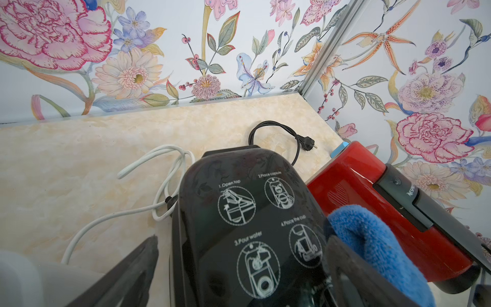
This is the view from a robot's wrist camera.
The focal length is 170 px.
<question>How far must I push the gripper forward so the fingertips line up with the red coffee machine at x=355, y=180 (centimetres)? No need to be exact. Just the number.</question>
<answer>14</answer>
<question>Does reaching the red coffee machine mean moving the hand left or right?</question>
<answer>right</answer>
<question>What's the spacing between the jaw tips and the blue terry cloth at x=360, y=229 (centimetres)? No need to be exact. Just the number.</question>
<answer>8</answer>
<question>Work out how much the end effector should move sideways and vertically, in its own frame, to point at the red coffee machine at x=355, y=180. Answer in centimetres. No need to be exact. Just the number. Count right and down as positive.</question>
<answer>(16, 6)</answer>
